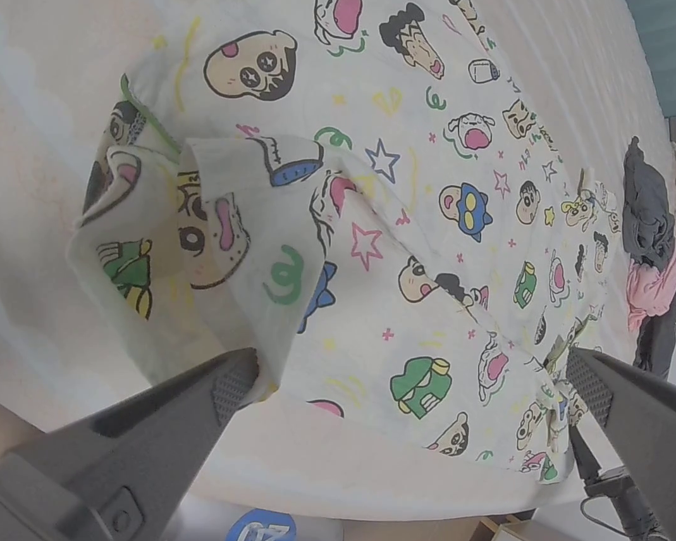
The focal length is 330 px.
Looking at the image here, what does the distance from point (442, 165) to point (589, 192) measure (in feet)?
0.94

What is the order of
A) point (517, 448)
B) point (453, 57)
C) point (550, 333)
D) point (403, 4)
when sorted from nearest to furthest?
point (403, 4), point (453, 57), point (517, 448), point (550, 333)

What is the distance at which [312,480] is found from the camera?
19.6cm

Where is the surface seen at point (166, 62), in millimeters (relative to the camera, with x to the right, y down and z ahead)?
(-83, -88, 126)

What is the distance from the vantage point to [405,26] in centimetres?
18.7

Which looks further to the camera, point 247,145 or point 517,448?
point 517,448

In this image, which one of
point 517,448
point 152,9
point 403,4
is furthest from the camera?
point 517,448

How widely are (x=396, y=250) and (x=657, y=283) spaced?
0.66 meters

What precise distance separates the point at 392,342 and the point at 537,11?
42.9 centimetres

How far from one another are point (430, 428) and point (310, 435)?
93mm

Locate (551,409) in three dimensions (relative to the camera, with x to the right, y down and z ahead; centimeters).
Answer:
(22.1, 16.5, 30.7)

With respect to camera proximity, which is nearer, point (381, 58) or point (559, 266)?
point (381, 58)

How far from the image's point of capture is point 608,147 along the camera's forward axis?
41.6 cm

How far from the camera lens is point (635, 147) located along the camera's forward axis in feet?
1.61

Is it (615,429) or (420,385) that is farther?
(420,385)

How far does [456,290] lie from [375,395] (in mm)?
89

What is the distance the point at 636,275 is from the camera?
1.643 ft

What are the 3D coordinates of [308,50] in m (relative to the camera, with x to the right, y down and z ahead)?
(-0.021, -0.121, 0.159)

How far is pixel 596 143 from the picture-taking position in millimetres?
383

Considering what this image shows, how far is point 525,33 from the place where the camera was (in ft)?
0.87

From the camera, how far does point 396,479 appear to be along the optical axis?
0.23m

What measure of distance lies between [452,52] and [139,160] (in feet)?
0.76

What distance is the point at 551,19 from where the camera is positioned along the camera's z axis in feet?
0.97
